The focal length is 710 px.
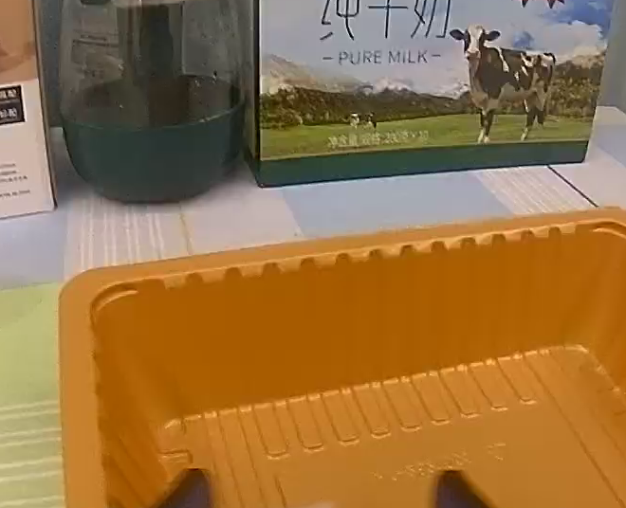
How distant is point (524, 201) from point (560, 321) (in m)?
0.175

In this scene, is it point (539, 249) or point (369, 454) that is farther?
point (539, 249)

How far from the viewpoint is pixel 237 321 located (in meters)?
0.291

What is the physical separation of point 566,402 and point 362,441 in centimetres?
10.2

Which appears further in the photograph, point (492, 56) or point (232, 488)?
point (492, 56)

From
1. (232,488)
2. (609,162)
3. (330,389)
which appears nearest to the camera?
(232,488)

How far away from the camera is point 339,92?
47.6 cm

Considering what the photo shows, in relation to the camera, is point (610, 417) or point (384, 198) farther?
point (384, 198)

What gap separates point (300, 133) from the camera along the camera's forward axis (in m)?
0.483

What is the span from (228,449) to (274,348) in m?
0.048

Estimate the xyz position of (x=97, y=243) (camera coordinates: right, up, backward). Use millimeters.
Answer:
(-135, 8, -430)

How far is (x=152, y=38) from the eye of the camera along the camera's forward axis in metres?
0.413

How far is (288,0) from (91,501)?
0.343m

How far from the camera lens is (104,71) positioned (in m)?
0.415

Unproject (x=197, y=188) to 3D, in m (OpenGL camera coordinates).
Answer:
(-0.077, 0.045, -0.471)

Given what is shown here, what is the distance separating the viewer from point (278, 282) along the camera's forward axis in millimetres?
290

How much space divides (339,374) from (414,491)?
6.6cm

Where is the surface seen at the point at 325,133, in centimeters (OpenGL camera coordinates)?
(0.9, 8.4, -48.8)

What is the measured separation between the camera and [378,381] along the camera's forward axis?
321 mm

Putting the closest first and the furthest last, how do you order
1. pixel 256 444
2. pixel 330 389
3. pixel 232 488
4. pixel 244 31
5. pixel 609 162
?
pixel 232 488 < pixel 256 444 < pixel 330 389 < pixel 244 31 < pixel 609 162

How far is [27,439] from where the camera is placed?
0.943 feet

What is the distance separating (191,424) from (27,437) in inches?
2.95

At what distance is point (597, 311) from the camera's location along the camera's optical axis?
13.26 inches
